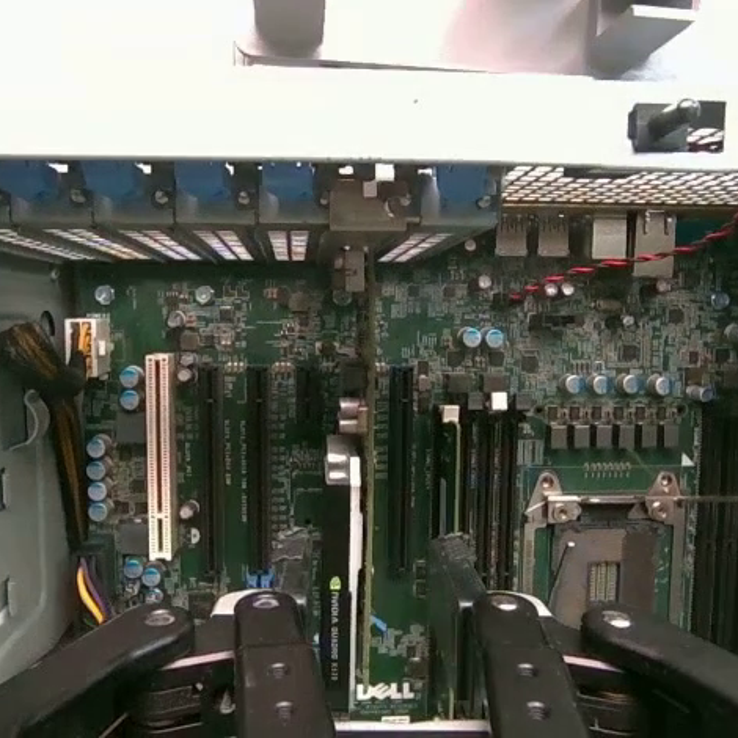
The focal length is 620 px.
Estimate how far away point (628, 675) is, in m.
0.094
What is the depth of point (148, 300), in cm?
26.3
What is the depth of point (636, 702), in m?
0.093
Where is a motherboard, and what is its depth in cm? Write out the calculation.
Pixel: (294, 427)
Endpoints: (90, 495), (703, 462)
Apparent span = √((703 - 90)² + (495 - 462)²) = 614 px
Actual span ≈ 27.4 cm
Distance from the camera = focal length · actual span / apparent span = 620 · 27.4 / 614 = 27.7 cm
